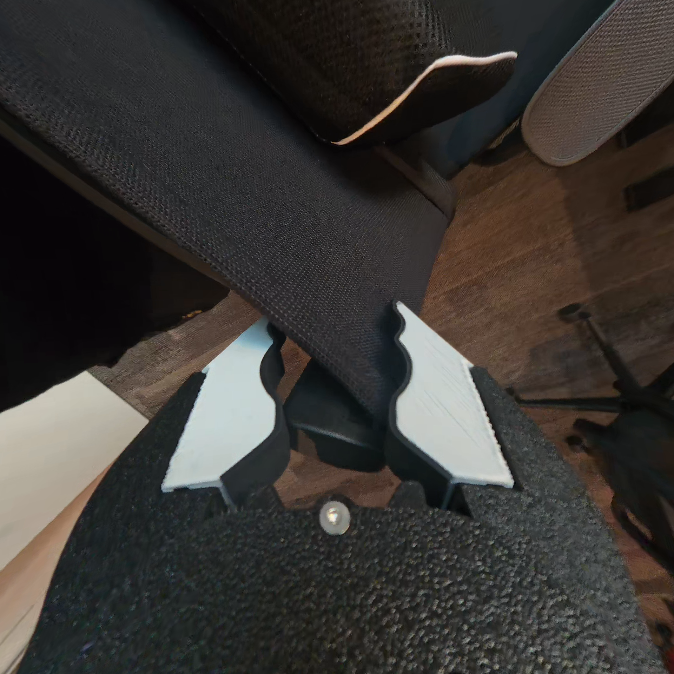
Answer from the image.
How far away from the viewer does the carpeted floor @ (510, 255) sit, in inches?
The carpeted floor @ (510, 255) sits about 38.0 in away.
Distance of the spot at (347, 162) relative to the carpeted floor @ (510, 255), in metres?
0.994 m
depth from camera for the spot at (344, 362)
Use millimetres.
About 113 mm from the camera.
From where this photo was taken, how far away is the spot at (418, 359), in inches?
About 3.9 in from the camera.
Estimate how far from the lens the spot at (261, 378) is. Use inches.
Roughly 3.5 in from the viewpoint.
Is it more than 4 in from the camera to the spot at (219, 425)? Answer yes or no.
No
